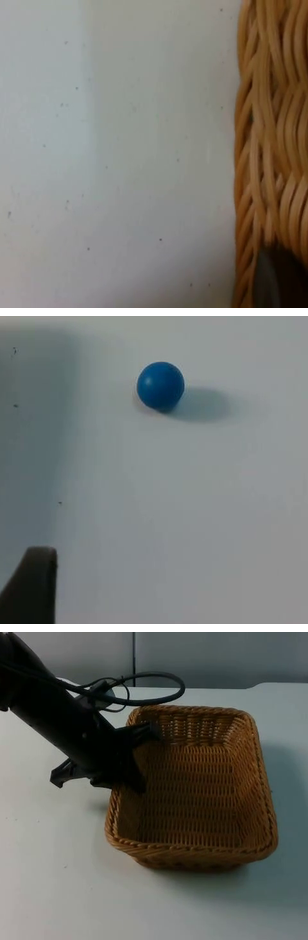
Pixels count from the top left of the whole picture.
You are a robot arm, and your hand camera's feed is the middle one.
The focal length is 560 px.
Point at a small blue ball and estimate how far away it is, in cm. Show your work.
Position in the image: (161, 384)
Edge pixels: (149, 408), (171, 364)
Size in pixels = sqrt((171 - 149)^2 + (408 - 364)^2) = 49 px
Physical size: about 4.4 cm
Distance = focal length * physical size / size in pixels = 560 * 4.4 / 49 = 50.3 cm
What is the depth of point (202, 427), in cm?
50.9
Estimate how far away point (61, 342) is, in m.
0.595
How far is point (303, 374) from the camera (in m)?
0.544
